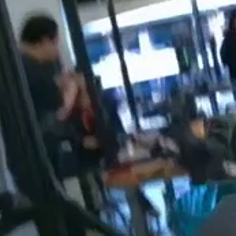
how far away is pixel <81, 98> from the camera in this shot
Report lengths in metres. 2.467 metres
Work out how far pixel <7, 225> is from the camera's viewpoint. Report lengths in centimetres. 106.5 centimetres
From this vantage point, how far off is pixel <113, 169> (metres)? 2.056 metres
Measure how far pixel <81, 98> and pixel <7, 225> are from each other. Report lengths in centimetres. 144.4 centimetres
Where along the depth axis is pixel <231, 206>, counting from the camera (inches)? 3.6 inches
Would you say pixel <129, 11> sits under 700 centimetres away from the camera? yes
